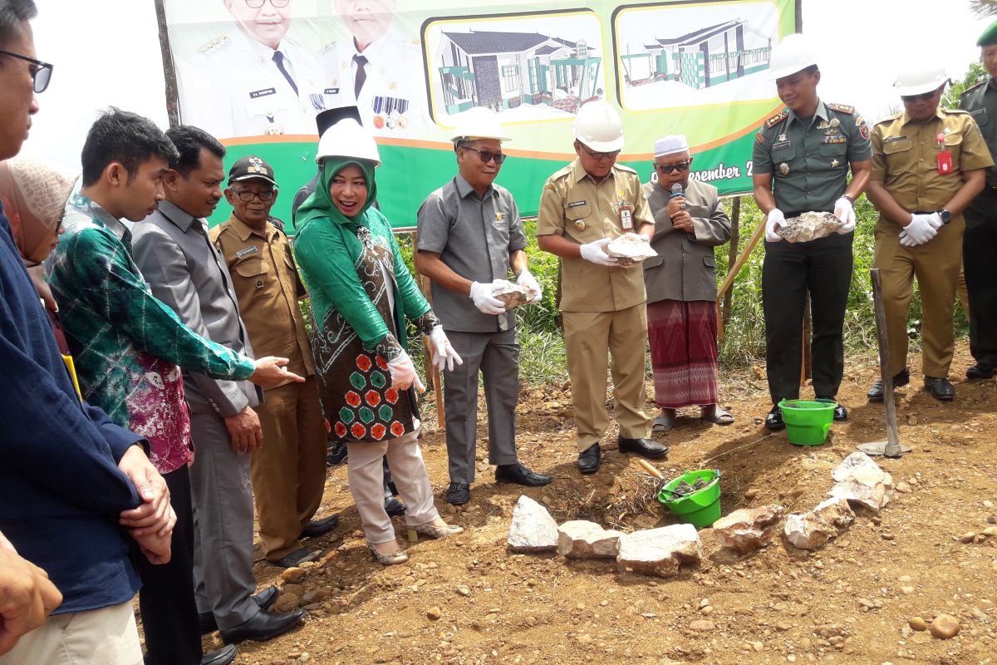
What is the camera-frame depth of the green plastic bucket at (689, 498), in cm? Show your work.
Edges: (657, 498), (720, 498)
Physical span parallel to the image plane ≈ 29.9 cm
Apparent span = 720 - 657 = 63 px
Focal length ≈ 750 px
Depth = focal length * physical span / apparent span = 750 * 29.9 / 63 = 356.0 cm
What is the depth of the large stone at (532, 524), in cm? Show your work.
Edges: (524, 495), (524, 552)
Physical span parallel to the image plane ≈ 25.6 cm
Apparent span = 552 - 495 = 57 px
Depth = focal length * physical span / apparent span = 750 * 25.6 / 57 = 336.8 cm
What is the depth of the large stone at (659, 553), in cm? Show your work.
Edges: (616, 560), (702, 545)
Physical span parallel to the image plane ≈ 34.4 cm
Apparent span = sqrt((702 - 616)^2 + (560 - 545)^2) = 87 px
Depth = focal length * physical span / apparent span = 750 * 34.4 / 87 = 296.6 cm
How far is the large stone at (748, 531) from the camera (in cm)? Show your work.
Edges: (714, 533), (784, 510)
Physical span parallel to the image plane ≈ 29.9 cm
Apparent span = sqrt((784 - 714)^2 + (533 - 510)^2) = 74 px
Depth = focal length * physical span / apparent span = 750 * 29.9 / 74 = 303.0 cm
